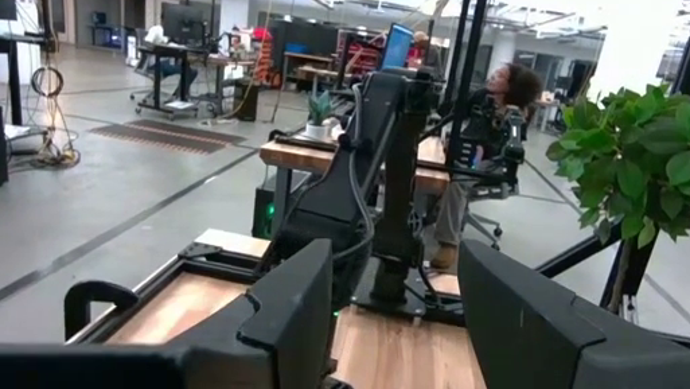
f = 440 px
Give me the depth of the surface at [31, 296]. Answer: 211 cm
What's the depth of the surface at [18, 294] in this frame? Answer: 212 cm
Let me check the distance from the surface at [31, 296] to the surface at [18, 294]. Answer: 7 cm
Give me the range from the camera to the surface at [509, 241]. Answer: 335 cm
